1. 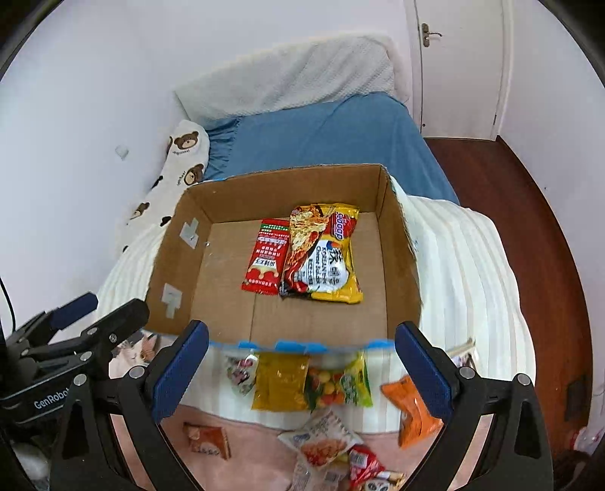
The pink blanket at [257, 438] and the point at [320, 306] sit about 24.1 centimeters from each other.
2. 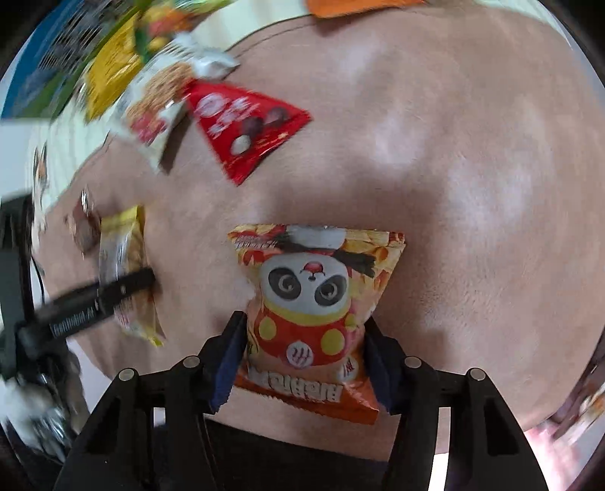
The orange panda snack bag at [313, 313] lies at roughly 7.9 centimeters from the camera.
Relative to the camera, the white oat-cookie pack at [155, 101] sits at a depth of 12.1 centimeters.
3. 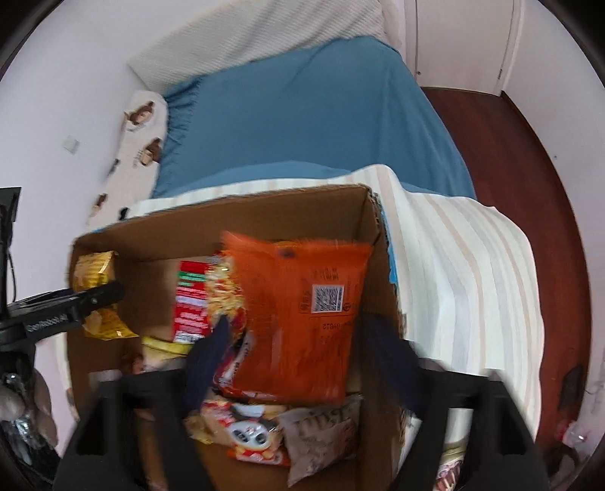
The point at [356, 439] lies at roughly 16.8 centimeters from the camera.
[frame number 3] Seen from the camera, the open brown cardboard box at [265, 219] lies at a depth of 17.4 centimeters.
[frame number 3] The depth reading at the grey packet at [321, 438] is 15.4 centimeters.
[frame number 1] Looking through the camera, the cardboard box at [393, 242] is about 31.8 centimeters away.
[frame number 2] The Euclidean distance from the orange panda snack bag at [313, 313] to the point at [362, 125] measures 9.9 centimeters.
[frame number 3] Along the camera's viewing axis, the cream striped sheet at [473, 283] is 21.5 centimeters out.
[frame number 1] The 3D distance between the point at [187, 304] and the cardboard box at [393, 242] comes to 36.3 centimeters.
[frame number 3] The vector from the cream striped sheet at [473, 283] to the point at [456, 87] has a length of 209.3 centimeters.
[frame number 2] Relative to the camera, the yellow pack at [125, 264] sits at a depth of 15.1 centimeters.
